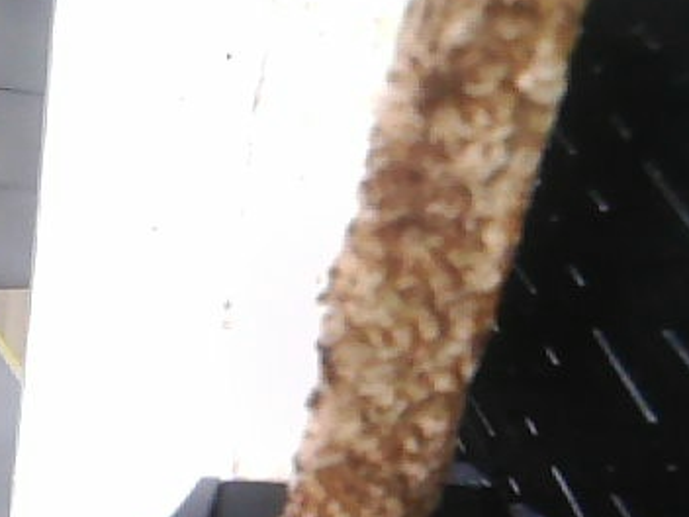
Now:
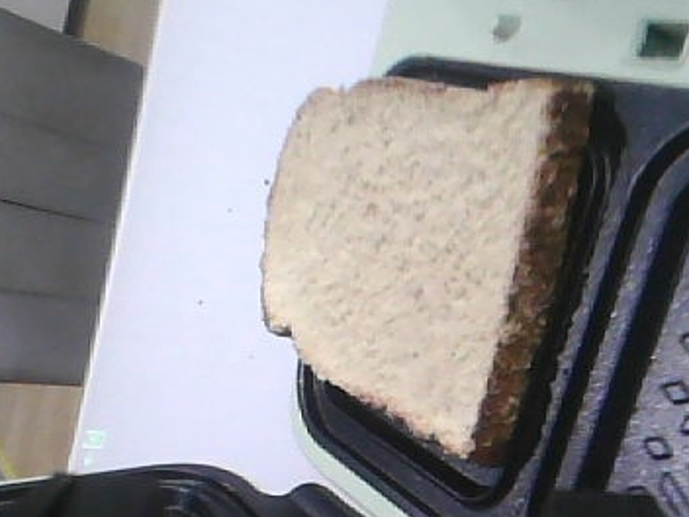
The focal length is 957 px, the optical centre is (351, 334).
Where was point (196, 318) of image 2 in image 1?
[155, 245]
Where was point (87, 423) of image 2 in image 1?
[39, 374]
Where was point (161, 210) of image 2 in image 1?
[98, 93]
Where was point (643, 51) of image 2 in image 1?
out of view
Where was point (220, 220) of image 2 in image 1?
[174, 105]
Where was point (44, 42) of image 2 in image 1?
out of view
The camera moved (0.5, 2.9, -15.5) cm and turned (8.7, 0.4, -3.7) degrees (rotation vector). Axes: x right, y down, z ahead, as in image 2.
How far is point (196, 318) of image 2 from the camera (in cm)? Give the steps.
In image 1: (155, 245)
Lens distortion: small
With the camera's turn undone = (155, 245) rotated by (-8.7, -0.4, 3.7) degrees = (150, 378)
Shift in y = 378 - 318 = 60 px
Pixels from centre = 378 - 334 = 44 px
Depth = (focal length * move down - pixels from centre * move ahead) / shift = (957 * 2.9 - 44 * (-15.5)) / 60 = (2775.3 - (-682)) / 60 = 3457.3 / 60 = 57.6 cm
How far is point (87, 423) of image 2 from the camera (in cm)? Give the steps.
In image 1: (39, 374)
Lens distortion: small
With the camera's turn undone = (39, 374) rotated by (-8.7, -0.4, 3.7) degrees = (20, 501)
Shift in y = 501 - 423 = 78 px
Pixels from centre = 501 - 334 = 167 px
Depth = (focal length * move down - pixels from centre * move ahead) / shift = (957 * 2.9 - 167 * (-15.5)) / 78 = (2775.3 - (-2588.5)) / 78 = 5363.8 / 78 = 68.8 cm
